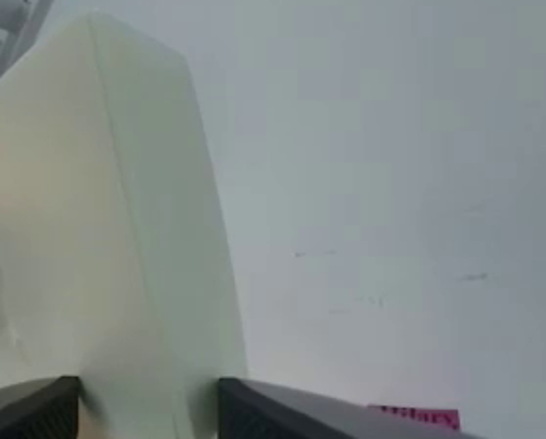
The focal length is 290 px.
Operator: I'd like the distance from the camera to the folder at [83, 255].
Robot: 7.3 centimetres
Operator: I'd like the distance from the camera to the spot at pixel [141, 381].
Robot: 7.4 centimetres
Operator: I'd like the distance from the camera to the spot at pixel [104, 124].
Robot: 6.8 centimetres
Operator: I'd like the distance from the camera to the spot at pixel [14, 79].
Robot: 7.1 centimetres
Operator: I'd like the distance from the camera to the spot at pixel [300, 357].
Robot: 55.3 centimetres
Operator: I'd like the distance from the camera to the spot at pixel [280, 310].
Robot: 55.8 centimetres
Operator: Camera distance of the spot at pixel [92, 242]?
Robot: 7.2 centimetres
